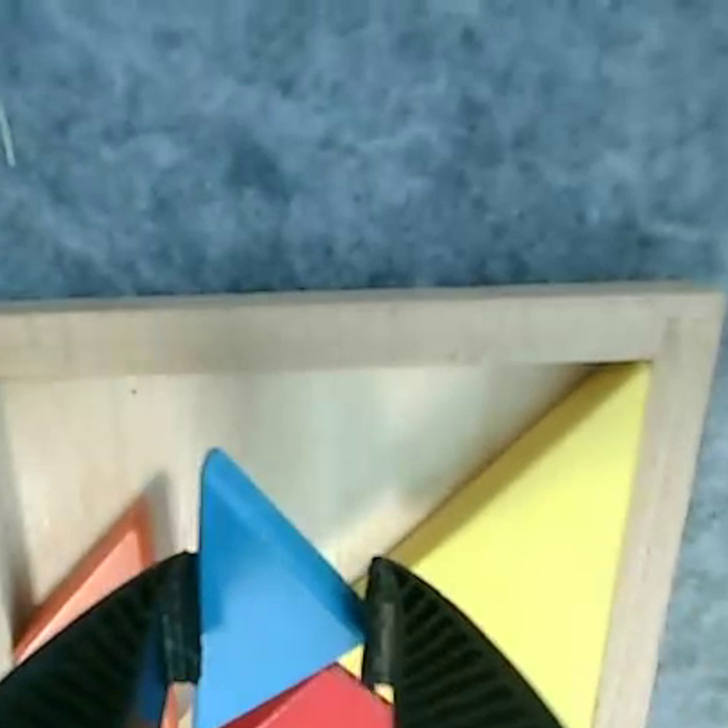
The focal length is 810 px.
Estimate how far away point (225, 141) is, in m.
0.114
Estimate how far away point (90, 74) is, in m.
0.110
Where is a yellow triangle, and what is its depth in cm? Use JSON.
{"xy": [543, 541], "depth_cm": 13.1}
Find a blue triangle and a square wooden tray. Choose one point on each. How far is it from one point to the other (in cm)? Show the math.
Blue triangle: pixel (257, 558), depth ≈ 11.3 cm
Square wooden tray: pixel (293, 322), depth ≈ 11.7 cm
Offset in the image plane ≈ 3.4 cm
Depth offset = 11.7 - 11.3 = 0.4 cm
Distance = √(offset in the image plane² + depth offset²) = √(3.4² + 0.4²) = 3.4 cm
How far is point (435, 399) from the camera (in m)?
0.128
